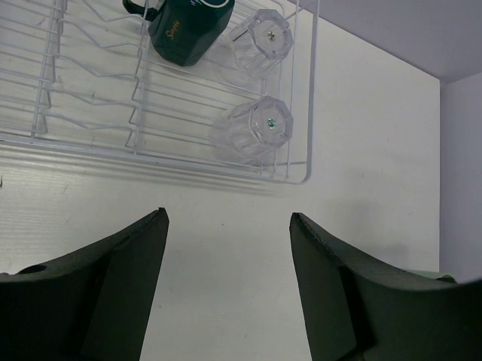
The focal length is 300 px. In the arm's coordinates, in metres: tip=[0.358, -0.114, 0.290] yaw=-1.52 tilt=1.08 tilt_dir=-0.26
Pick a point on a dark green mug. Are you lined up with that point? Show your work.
Dark green mug: at (184, 26)
Spot straight below the gripper: (132, 215)
Error right in the image: about 0.026 m
Error up in the image: about 0.214 m
Image right, in the arm's axes = (cos(yaw), sin(yaw)) = (cos(-1.52), sin(-1.52)) = (0.051, -0.999)
Image up, in the arm's axes = (-sin(yaw), cos(yaw)) = (0.999, 0.051)
Move = error right * image right + error up * image up = 0.026 * (0.051, -0.999) + 0.214 * (0.999, 0.051) = (0.215, -0.015) m
Target = tip + move = (0.358, -0.114) + (0.215, -0.015) = (0.573, -0.129) m
Length of the move = sqrt(0.215^2 + (-0.015)^2) = 0.216 m
Lined up (within 0.02 m)? 0.216 >= 0.02, so no
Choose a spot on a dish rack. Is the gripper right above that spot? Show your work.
Dish rack: at (87, 88)
Spot straight below the gripper: (132, 215)
Error right in the image: about -0.065 m
Error up in the image: about 0.161 m
Image right, in the arm's axes = (cos(yaw), sin(yaw)) = (cos(-1.52), sin(-1.52)) = (0.051, -0.999)
Image up, in the arm's axes = (-sin(yaw), cos(yaw)) = (0.999, 0.051)
Move = error right * image right + error up * image up = -0.065 * (0.051, -0.999) + 0.161 * (0.999, 0.051) = (0.158, 0.073) m
Target = tip + move = (0.358, -0.114) + (0.158, 0.073) = (0.516, -0.041) m
Length of the move = sqrt(0.158^2 + 0.073^2) = 0.174 m
Lined up (within 0.02 m)? 0.174 >= 0.02, so no
